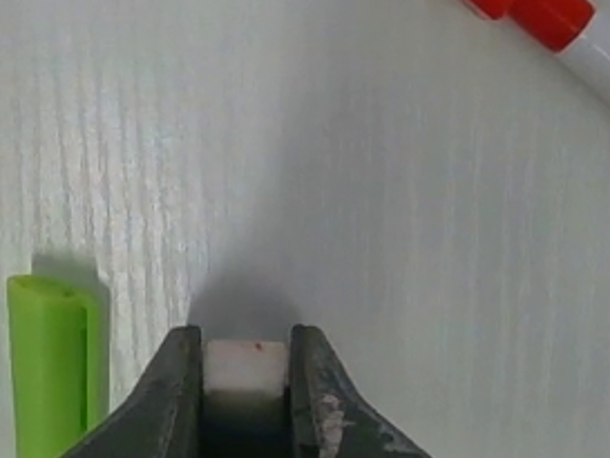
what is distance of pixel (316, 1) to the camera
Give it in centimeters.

13.7

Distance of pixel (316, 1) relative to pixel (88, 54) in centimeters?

3.8

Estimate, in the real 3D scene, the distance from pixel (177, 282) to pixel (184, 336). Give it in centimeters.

1.6

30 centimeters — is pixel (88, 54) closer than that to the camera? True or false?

True

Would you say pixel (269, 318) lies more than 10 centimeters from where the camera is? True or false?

True

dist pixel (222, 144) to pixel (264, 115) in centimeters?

0.8

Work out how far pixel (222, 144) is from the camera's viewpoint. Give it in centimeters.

14.3

